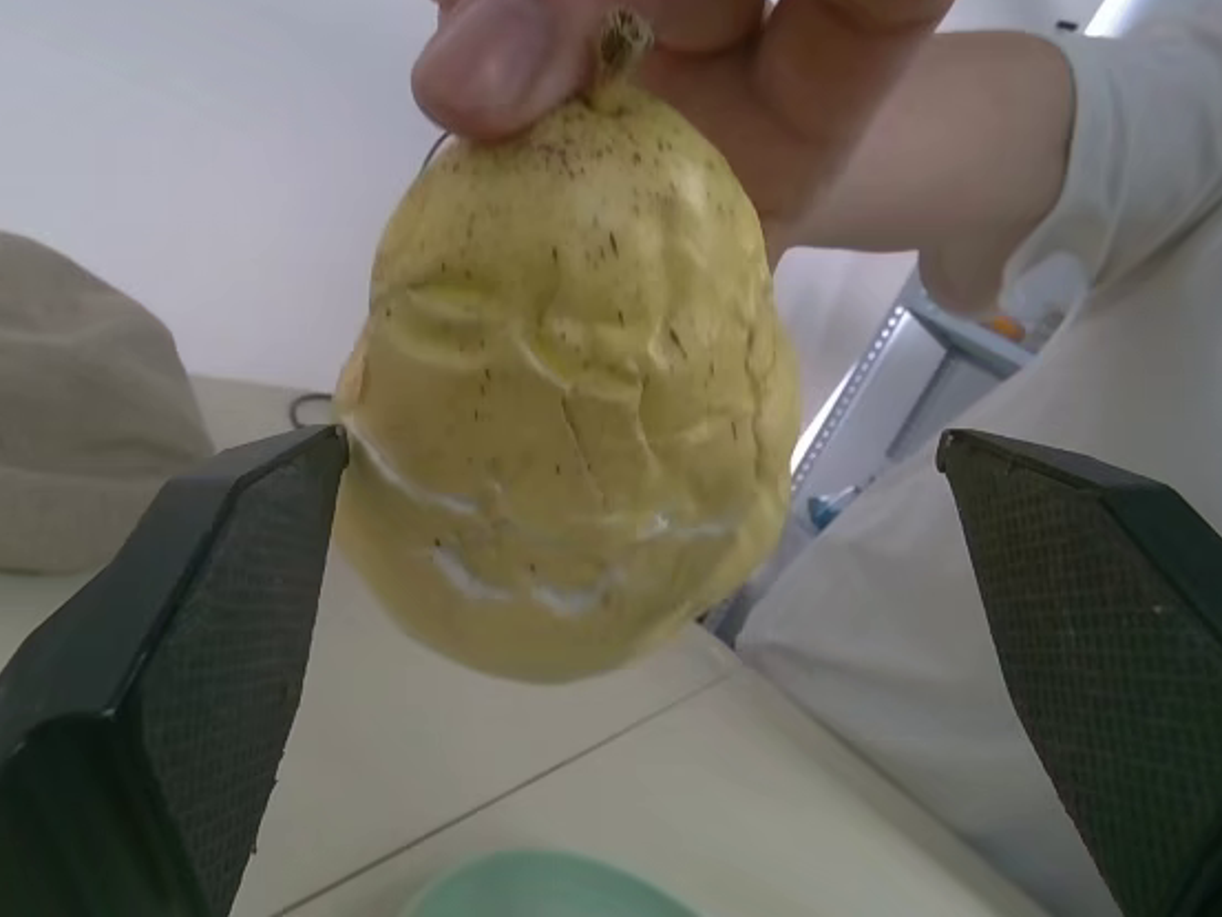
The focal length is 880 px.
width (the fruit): 6 cm
